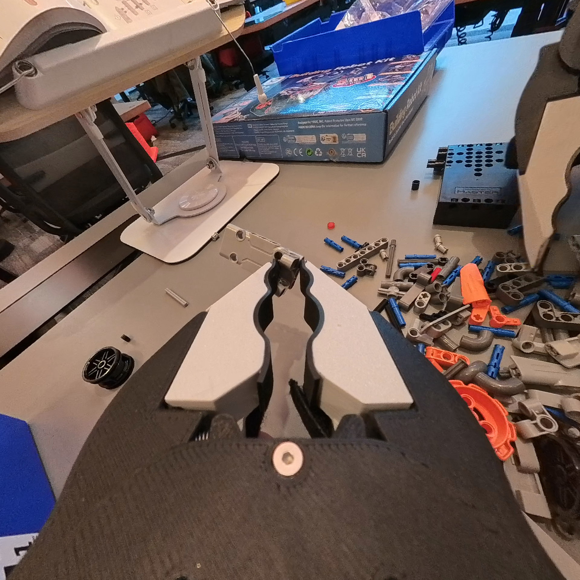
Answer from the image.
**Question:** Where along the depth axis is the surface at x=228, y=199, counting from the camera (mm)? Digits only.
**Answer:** 351

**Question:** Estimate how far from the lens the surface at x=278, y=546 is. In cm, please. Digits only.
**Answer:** 3.9

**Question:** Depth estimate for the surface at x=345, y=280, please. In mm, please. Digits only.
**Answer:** 218

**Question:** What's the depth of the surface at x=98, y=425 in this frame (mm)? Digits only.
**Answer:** 59

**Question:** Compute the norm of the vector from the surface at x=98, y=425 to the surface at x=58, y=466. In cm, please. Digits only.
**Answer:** 19.5

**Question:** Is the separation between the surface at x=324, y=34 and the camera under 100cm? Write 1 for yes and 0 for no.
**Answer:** 1

